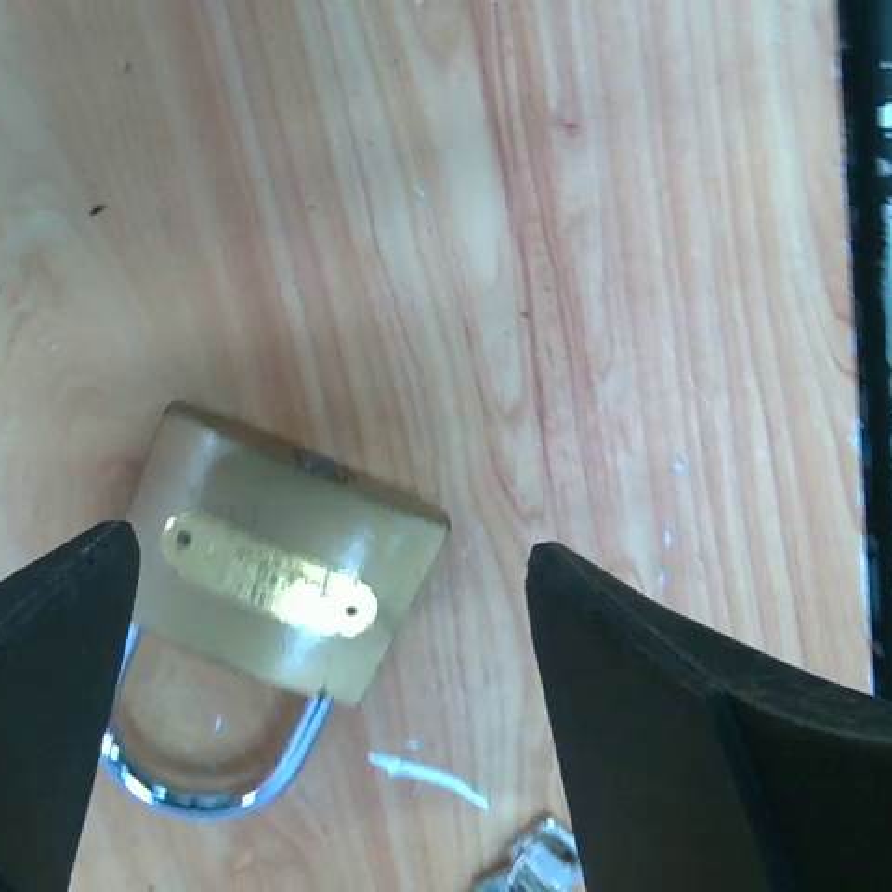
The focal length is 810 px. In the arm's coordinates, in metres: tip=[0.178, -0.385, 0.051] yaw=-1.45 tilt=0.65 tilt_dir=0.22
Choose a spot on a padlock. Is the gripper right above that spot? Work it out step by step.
Padlock: pixel (288, 547)
Where the gripper would land: (341, 510)
Gap right in the image ≈ -0.012 m
Gap up in the image ≈ -0.009 m
Image right, in the arm's axes = (cos(yaw), sin(yaw)) = (cos(-1.45), sin(-1.45)) = (0.121, -0.993)
Image up, in the arm's axes = (-sin(yaw), cos(yaw)) = (0.993, 0.121)
Move = gap right · image right + gap up · image up = -0.012 · (0.121, -0.993) + (-0.009) · (0.993, 0.121) = (-0.010, 0.011) m
Target = tip + move = (0.178, -0.385) + (-0.010, 0.011) = (0.168, -0.374) m
Length of the move = √((-0.010)² + 0.011²) = 0.015 m
Lined up (within 0.02 m)? 0.015 < 0.02, so yes
